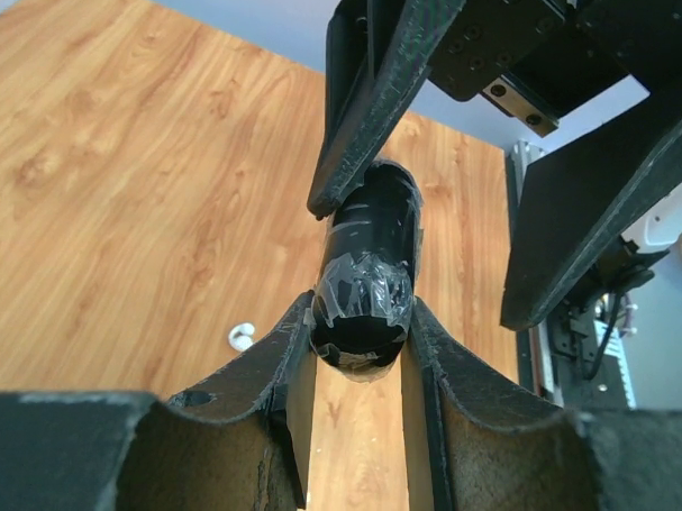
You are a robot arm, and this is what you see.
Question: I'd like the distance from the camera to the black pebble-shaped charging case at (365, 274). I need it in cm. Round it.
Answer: The camera is 11 cm from the black pebble-shaped charging case at (365, 274).

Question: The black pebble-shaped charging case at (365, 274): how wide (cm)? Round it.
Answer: roughly 2 cm

